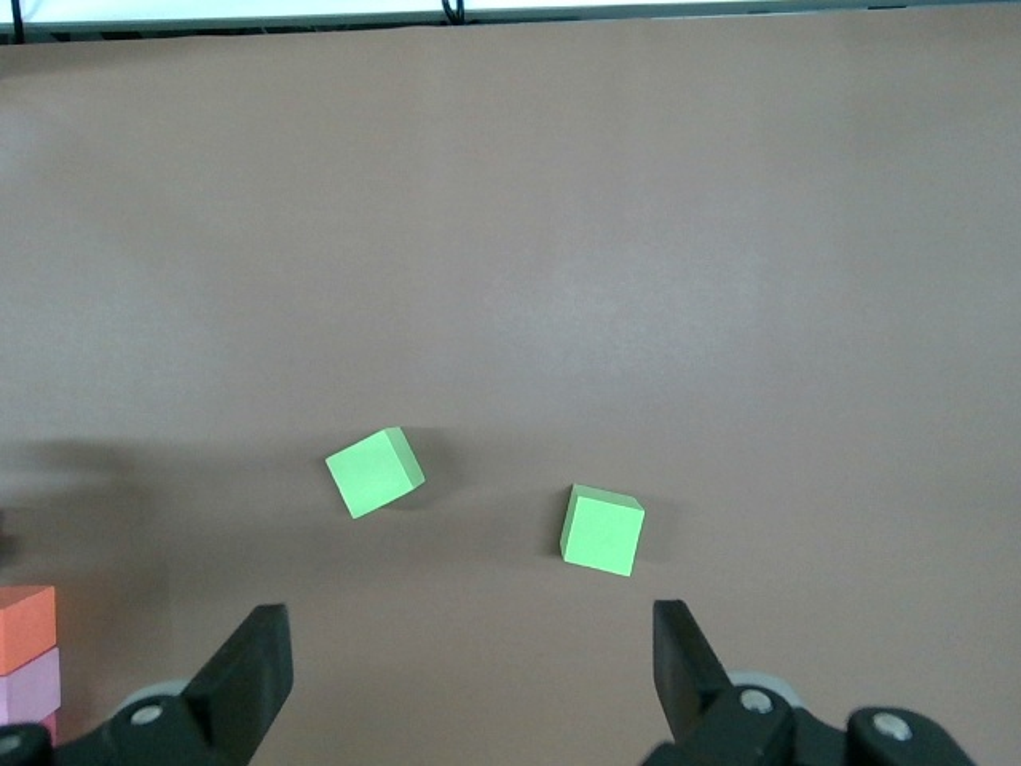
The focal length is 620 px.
Input: If the camera pans steadily, which direction, right or left, makes the pink block at pixel (29, 693) drop out of view soonest?
Output: right
Input: Filling the blank in 'the pink block at pixel (29, 693) is to the ___ of the cube at pixel (603, 519)', which word makes it true, left or right?
Output: left
Input: Counting pixel columns from the left edge, does the orange block at pixel (26, 605) sit in a higher-numbered column than the cube at pixel (603, 519)?
Output: no
Input: Sweeping a ruler's edge top-to-bottom across the picture, which object does it meet first, the cube at pixel (603, 519) or the pink block at pixel (29, 693)?
Output: the cube
